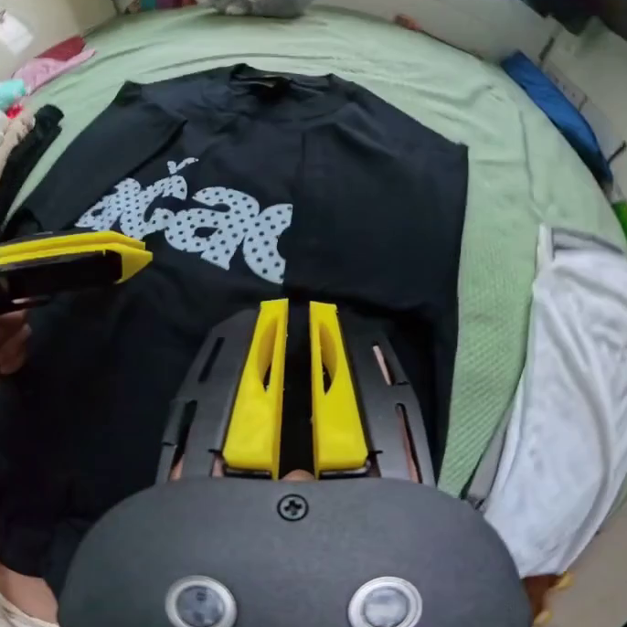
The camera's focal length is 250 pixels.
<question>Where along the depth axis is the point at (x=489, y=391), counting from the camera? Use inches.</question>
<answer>That's 6.7 inches.</answer>
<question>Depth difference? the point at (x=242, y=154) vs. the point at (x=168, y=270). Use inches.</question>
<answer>By about 1.5 inches.</answer>
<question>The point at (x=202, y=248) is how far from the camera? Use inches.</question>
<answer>Depth: 7.1 inches.</answer>
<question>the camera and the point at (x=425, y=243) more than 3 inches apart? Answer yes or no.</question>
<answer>Yes</answer>
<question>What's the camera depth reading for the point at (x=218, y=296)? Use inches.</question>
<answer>Depth: 6.7 inches.</answer>
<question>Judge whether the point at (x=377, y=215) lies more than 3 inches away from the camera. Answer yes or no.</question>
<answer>Yes</answer>
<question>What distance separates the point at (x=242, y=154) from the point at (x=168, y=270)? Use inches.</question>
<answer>Straight line: 5.3 inches.</answer>
